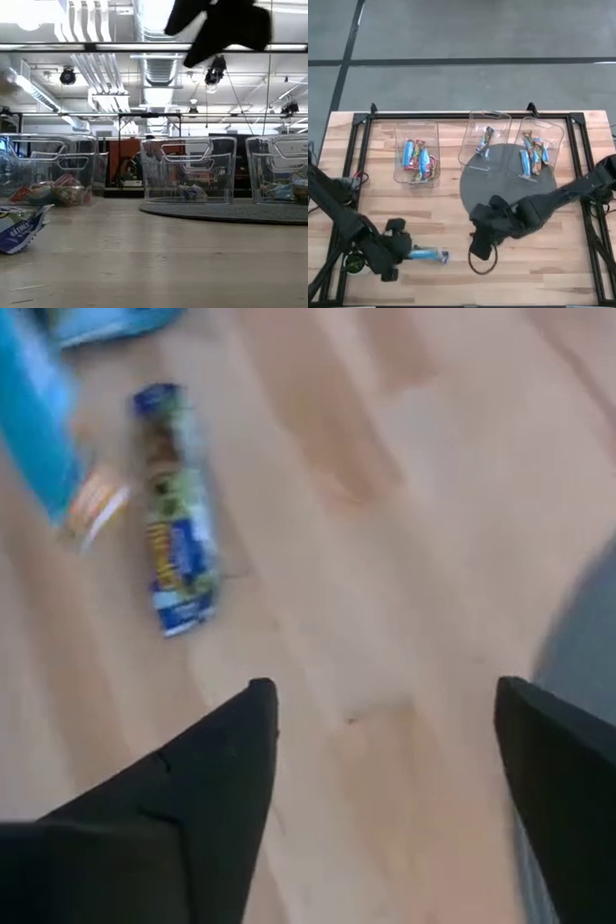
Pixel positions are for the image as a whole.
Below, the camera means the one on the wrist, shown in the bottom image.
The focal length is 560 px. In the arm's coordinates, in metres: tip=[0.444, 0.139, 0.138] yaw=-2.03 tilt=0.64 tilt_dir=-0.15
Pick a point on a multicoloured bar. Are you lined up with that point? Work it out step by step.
Multicoloured bar: at (175, 505)
Where the gripper would land, going straight down: (443, 735)
Offset right in the image: about -0.123 m
Offset up in the image: about 0.107 m
Image right, in the arm's axes = (cos(yaw), sin(yaw)) = (cos(-2.03), sin(-2.03)) = (-0.443, -0.896)
Image up, in the arm's axes = (-sin(yaw), cos(yaw)) = (0.896, -0.443)
Move = offset right * image right + offset up * image up = -0.123 * (-0.443, -0.896) + 0.107 * (0.896, -0.443) = (0.150, 0.063) m
Target = tip + move = (0.444, 0.139) + (0.150, 0.063) = (0.594, 0.202) m
Length of the move = sqrt(0.150^2 + 0.063^2) = 0.163 m
Lined up (within 0.02 m)? 0.163 >= 0.02, so no
